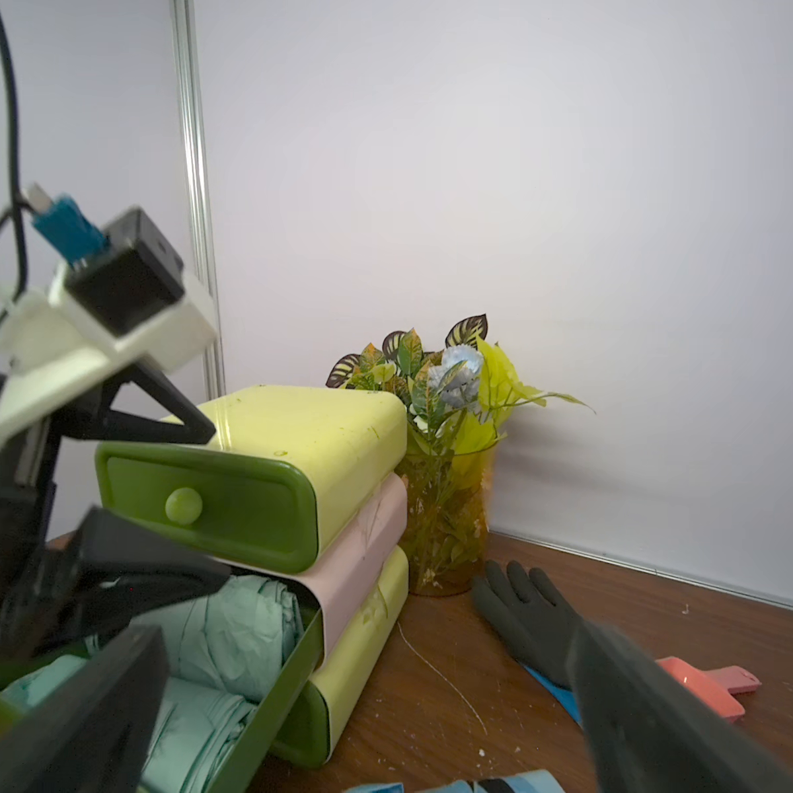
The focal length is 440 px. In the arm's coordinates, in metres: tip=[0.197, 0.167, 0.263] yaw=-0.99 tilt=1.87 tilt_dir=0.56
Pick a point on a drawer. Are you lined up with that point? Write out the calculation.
Drawer: at (287, 686)
Going straight down, the gripper lands: below the image
Offset right in the image ≈ -0.045 m
Offset up in the image ≈ 0.161 m
Image right, in the arm's axes = (cos(yaw), sin(yaw)) = (cos(-0.99), sin(-0.99)) = (0.549, -0.836)
Image up, in the arm's axes = (-sin(yaw), cos(yaw)) = (0.836, 0.549)
Move = offset right × image right + offset up × image up = -0.045 × (0.549, -0.836) + 0.161 × (0.836, 0.549) = (0.110, 0.126) m
Target = tip + move = (0.197, 0.167) + (0.110, 0.126) = (0.307, 0.293) m
Distance to move = √(0.110² + 0.126²) = 0.167 m
Lined up (within 0.02 m)? 0.167 ≥ 0.02, so no
